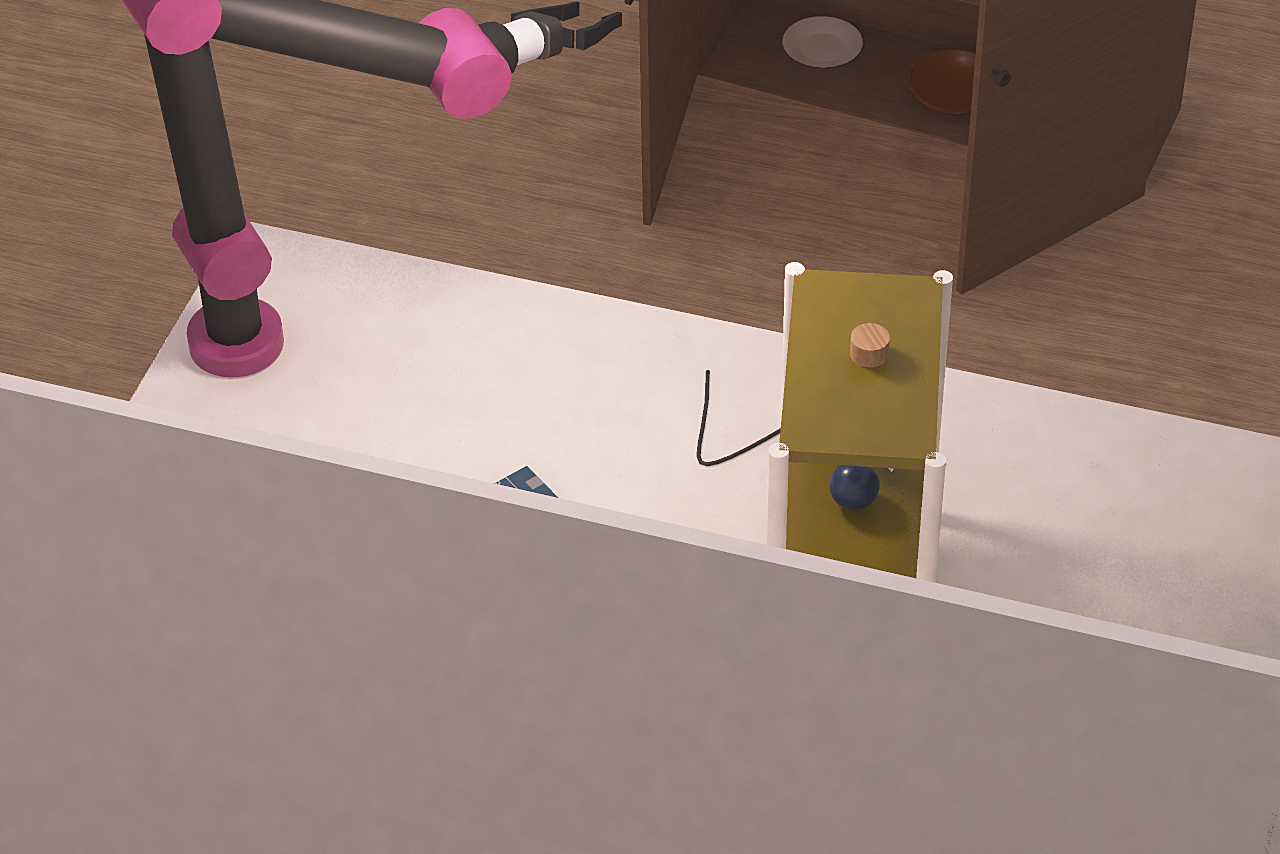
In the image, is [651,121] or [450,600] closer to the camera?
[450,600]

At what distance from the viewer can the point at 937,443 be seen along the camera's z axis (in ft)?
11.993

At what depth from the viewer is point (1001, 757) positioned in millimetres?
3056

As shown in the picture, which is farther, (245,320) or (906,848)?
(245,320)

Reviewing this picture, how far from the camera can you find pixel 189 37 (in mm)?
3546

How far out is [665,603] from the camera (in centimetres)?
304.7

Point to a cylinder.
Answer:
(869,345)

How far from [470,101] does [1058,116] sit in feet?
5.459

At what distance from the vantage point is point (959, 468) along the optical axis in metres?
3.812

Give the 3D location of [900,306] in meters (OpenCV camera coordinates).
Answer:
(0.289, -0.134, 3.439)

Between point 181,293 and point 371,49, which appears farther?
point 181,293

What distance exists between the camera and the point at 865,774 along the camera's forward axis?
10.309 ft

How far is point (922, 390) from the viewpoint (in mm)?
3348

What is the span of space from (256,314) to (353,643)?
0.785 meters

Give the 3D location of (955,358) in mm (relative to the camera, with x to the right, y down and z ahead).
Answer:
(523, -114, 5131)

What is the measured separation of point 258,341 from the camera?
393.3cm

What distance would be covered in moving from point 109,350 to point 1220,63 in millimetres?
2072

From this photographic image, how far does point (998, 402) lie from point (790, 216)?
60.51 inches
